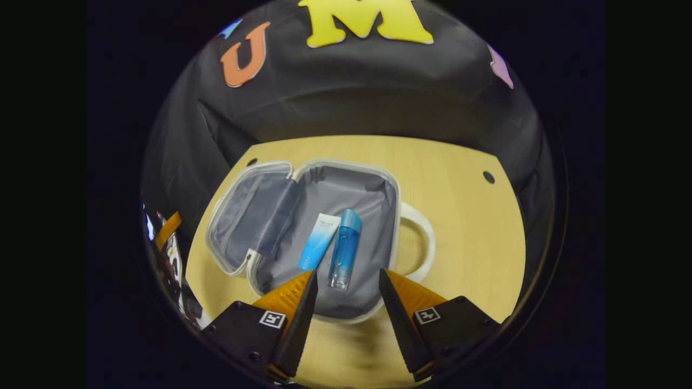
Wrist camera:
Query: The spot at (221, 162) or the spot at (307, 74): which one is nearer the camera?
Result: It looks like the spot at (307, 74) is nearer.
Query: The spot at (250, 157) or the spot at (404, 256): which one is nearer the camera?
Result: It looks like the spot at (404, 256) is nearer.
Query: Tell me how far into the scene the spot at (475, 106) sits, measured from the camera. [centimetres] No need to be exact.
Result: About 32 cm.
